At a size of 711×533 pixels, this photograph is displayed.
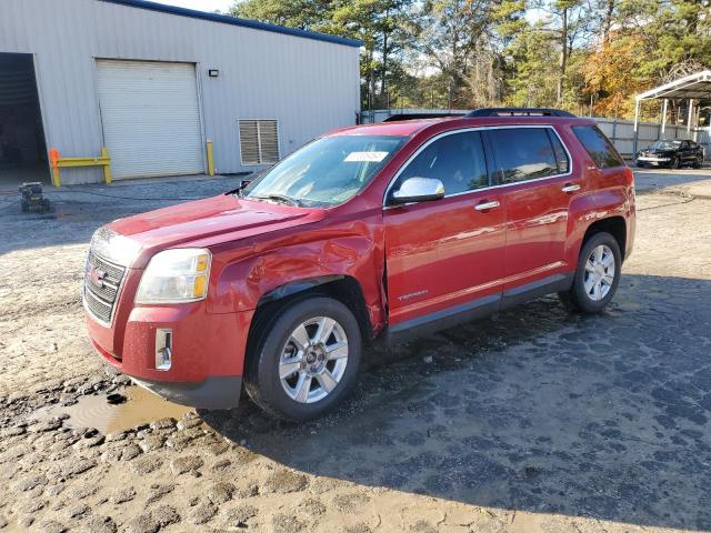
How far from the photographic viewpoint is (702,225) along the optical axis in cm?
1048

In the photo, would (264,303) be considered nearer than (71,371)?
Yes

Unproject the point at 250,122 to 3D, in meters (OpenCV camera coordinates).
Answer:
(-4.07, -5.58, 21.84)

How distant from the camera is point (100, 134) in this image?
58.6 feet

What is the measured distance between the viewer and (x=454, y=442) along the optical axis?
3.38m

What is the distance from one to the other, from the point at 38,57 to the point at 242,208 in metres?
16.1

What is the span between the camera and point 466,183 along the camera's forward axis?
4363mm

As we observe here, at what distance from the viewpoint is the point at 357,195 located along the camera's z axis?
3.79m

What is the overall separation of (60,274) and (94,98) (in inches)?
490

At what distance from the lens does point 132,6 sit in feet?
58.6

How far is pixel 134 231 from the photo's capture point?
360 cm

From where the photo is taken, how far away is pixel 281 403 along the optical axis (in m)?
3.42

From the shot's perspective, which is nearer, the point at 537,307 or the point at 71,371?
the point at 71,371

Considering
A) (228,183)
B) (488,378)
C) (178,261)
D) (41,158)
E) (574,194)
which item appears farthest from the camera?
(41,158)

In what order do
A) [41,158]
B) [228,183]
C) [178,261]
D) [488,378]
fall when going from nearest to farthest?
[178,261], [488,378], [228,183], [41,158]

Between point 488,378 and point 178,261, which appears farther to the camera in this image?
point 488,378

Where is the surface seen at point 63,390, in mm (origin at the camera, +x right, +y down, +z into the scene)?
(-2134, 906, 4121)

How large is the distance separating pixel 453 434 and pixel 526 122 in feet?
9.52

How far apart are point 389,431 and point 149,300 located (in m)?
1.64

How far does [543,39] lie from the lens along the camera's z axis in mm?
43312

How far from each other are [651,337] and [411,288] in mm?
2456

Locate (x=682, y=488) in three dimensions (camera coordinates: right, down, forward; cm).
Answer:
(169, 115, 291)

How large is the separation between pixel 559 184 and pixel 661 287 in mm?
2479
